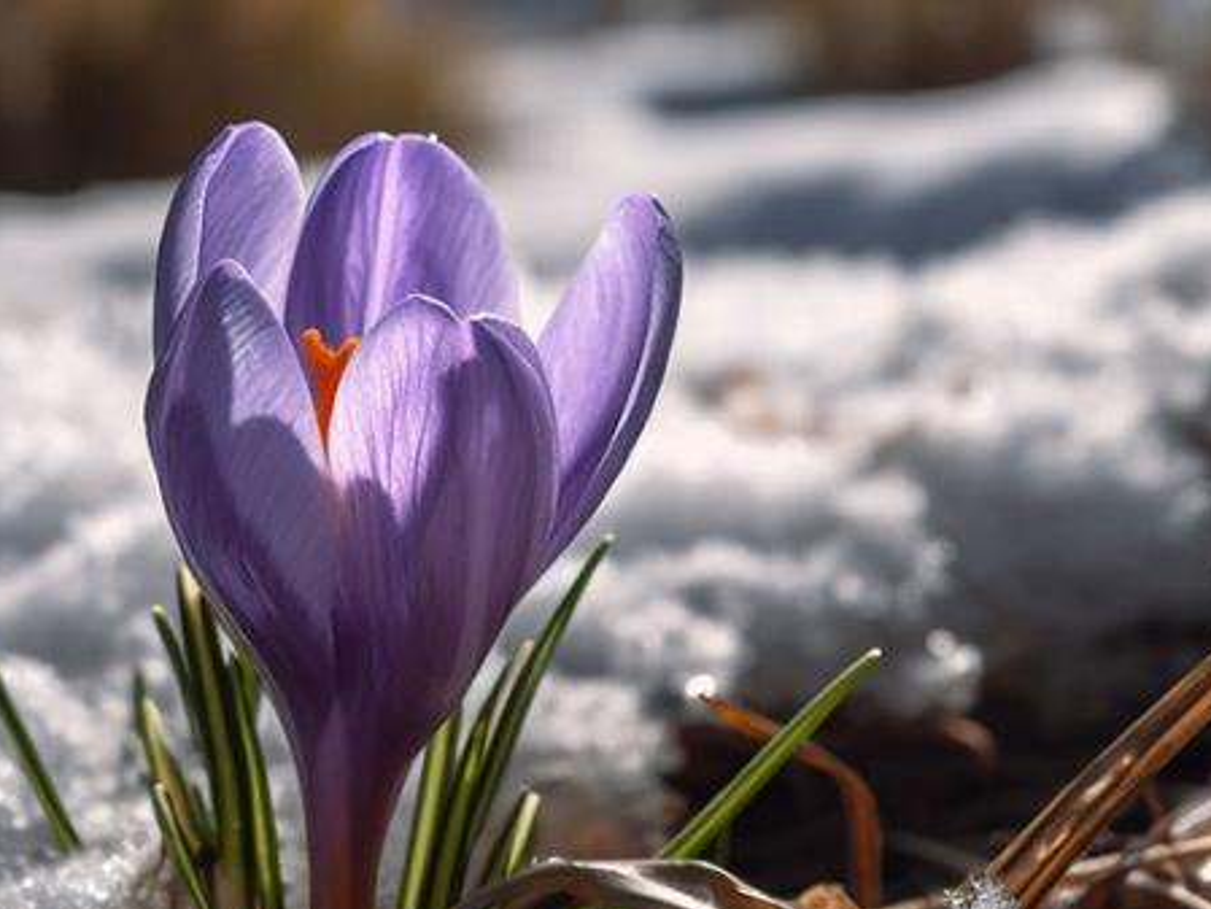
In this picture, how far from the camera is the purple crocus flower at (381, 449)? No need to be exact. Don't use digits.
twenty-nine centimetres
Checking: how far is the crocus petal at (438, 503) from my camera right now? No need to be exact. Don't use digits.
thirty centimetres
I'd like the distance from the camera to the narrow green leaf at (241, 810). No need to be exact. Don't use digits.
thirty-three centimetres
